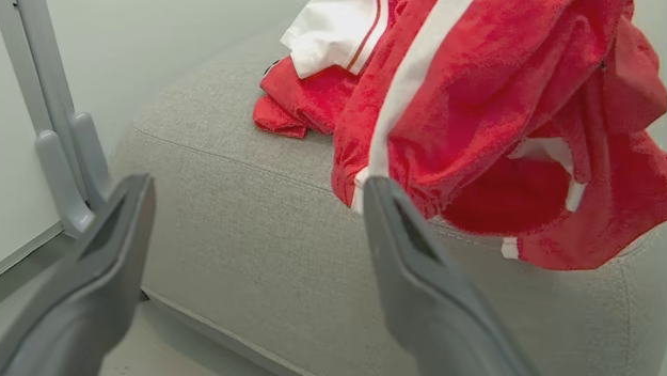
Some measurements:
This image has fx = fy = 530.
true distance the seat at (245, 222) to the hanging garment at (499, 63): 342 mm
the seat at (245, 222) depth estimate: 488 mm
depth of the hanging garment at (499, 63): 184 mm
deeper object, the surface at (515, 111) vs the surface at (220, 44): The surface at (220, 44)
camera depth of the surface at (156, 57): 906 mm
camera-to-surface at (104, 169) distance: 835 mm
